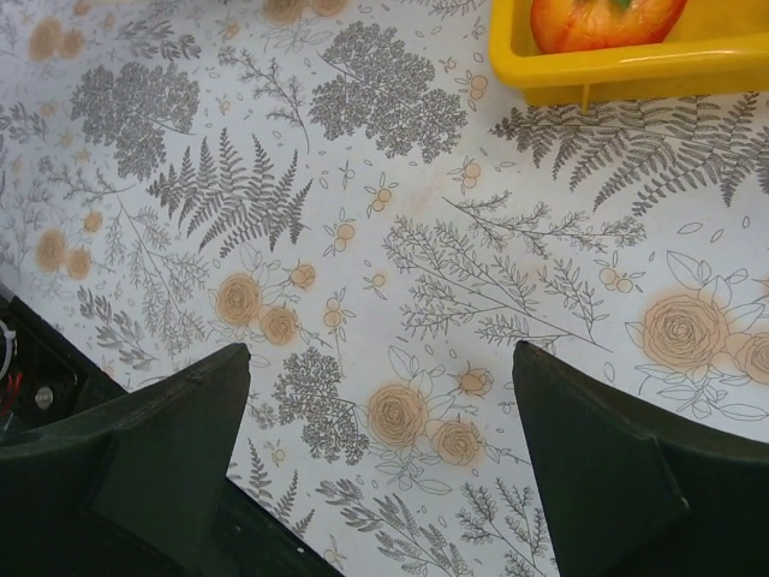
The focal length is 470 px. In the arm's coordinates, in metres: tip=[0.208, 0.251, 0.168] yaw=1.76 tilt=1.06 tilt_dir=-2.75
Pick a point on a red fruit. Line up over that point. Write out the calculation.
Red fruit: pixel (565, 24)
Where the gripper would land: (469, 361)
Error right in the image ≈ 0.064 m
Error up in the image ≈ 0.166 m
Image right, in the arm's axes = (cos(yaw), sin(yaw)) = (cos(1.76), sin(1.76)) = (-0.188, 0.982)
Image up, in the arm's axes = (-sin(yaw), cos(yaw)) = (-0.982, -0.188)
Move = error right × image right + error up × image up = 0.064 × (-0.188, 0.982) + 0.166 × (-0.982, -0.188) = (-0.175, 0.032) m
Target = tip + move = (0.208, 0.251) + (-0.175, 0.032) = (0.033, 0.283) m
Length of the move = √((-0.175)² + 0.032²) = 0.178 m
Lined up before moving (within 0.02 m)? 0.178 ≥ 0.02, so no
